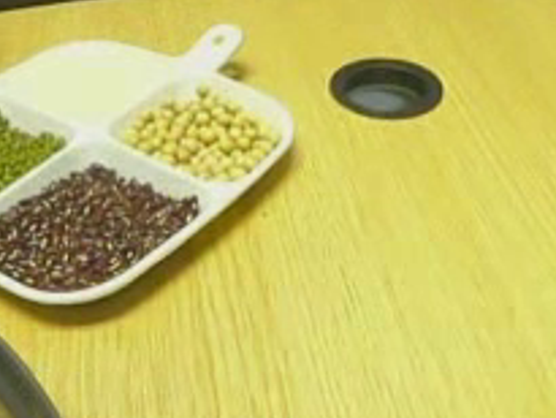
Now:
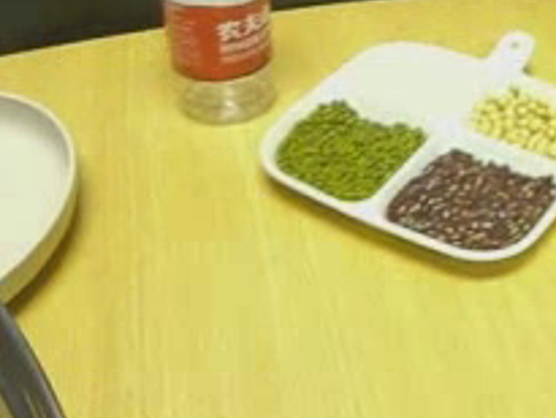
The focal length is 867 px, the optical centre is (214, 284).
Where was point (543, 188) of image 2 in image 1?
[181, 213]
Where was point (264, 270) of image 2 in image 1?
out of view
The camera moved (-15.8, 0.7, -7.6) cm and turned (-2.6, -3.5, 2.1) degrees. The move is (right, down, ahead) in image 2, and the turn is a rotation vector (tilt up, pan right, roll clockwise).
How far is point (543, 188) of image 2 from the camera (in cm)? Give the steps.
Same point in image 1: (181, 213)
Lens distortion: too large to triangulate
Depth by eye ≈ 40.6 cm
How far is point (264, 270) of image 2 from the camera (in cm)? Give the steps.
Same point in image 1: out of view, so can't triangulate
Depth by eye ≈ 41.9 cm
